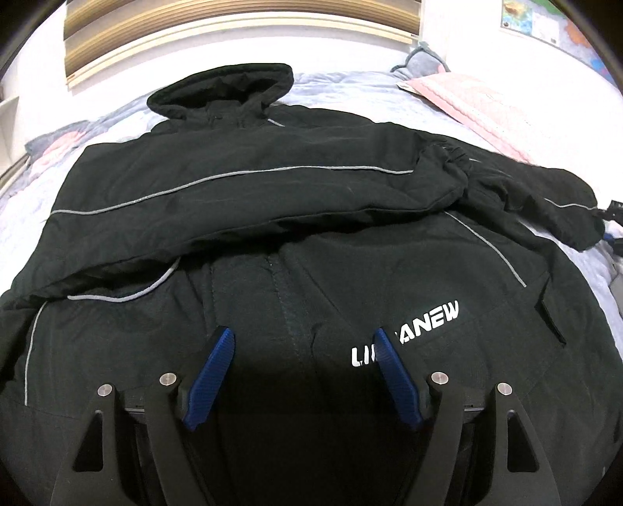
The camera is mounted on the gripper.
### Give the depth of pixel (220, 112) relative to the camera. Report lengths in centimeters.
31 centimeters

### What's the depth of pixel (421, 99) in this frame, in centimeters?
57 centimeters

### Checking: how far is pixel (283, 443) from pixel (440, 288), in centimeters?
11 centimeters

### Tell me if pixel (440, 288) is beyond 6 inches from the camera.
No

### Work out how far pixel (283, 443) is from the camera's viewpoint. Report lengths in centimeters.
8 centimeters

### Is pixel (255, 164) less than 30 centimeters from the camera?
Yes

